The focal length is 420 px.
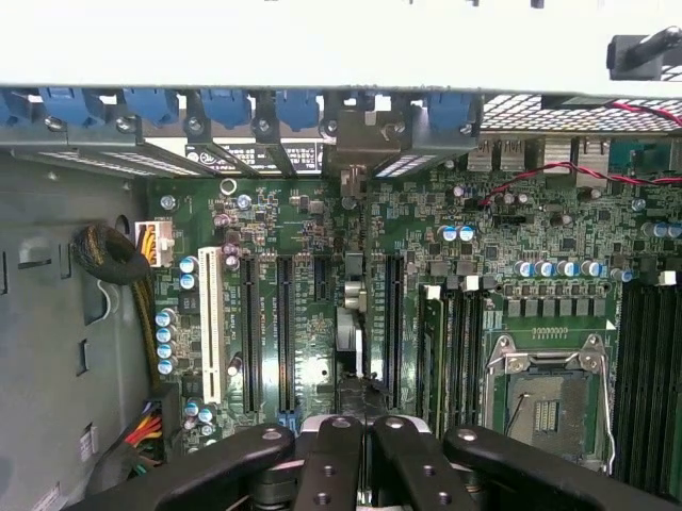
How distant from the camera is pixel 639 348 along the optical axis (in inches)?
9.88

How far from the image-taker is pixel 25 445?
144 mm

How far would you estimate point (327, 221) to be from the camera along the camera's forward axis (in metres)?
0.237

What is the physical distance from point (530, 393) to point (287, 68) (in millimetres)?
241

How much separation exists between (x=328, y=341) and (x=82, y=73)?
0.616 feet

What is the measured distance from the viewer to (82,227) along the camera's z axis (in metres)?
0.179

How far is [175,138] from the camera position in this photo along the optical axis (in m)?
0.126

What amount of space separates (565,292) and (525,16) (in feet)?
0.657

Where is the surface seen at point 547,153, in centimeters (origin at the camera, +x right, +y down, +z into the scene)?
(10.4, -5.4, 21.0)

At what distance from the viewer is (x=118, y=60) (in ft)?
0.266

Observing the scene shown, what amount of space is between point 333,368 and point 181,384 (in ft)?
0.284

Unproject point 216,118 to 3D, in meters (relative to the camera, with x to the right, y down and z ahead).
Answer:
(-0.034, -0.039, 0.115)

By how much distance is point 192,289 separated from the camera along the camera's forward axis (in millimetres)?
234

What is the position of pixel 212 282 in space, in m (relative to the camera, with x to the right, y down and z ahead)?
(-0.068, 0.012, 0.224)

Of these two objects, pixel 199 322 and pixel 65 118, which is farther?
pixel 199 322

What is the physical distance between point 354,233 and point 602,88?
159 millimetres

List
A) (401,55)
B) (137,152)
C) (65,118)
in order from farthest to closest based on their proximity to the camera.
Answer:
(137,152), (65,118), (401,55)

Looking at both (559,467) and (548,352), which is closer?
(559,467)

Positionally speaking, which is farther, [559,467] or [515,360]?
[515,360]

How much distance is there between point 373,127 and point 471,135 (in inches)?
1.22

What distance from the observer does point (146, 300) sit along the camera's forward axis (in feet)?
0.753

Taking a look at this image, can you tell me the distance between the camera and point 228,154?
0.509 ft

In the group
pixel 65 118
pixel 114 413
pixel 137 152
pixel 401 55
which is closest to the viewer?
pixel 401 55
